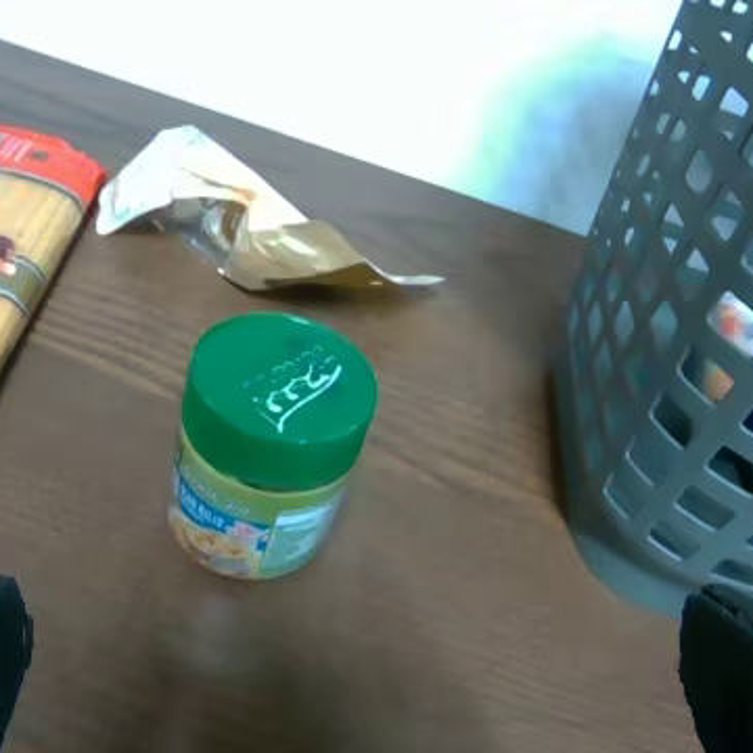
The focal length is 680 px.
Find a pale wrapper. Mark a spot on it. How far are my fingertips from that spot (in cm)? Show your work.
Where the fingertips would meet: at (347, 618), depth ≈ 9.5 cm
Pale wrapper: at (185, 189), depth ≈ 40.6 cm
Forward = object depth − fingertip depth = 40.6 − 9.5 = 31.1 cm
Right of the fingertips ≈ -10.0 cm
Down from the fingertips ≈ -14.6 cm
Distance = √(forward² + right² + down²) = √(31.1² + (-10.0)² + (-14.6)²) = 35.8 cm
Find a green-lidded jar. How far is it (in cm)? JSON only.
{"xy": [281, 383], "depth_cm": 22.7}
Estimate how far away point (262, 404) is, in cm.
21.7
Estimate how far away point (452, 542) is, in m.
0.306
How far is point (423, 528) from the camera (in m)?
0.309
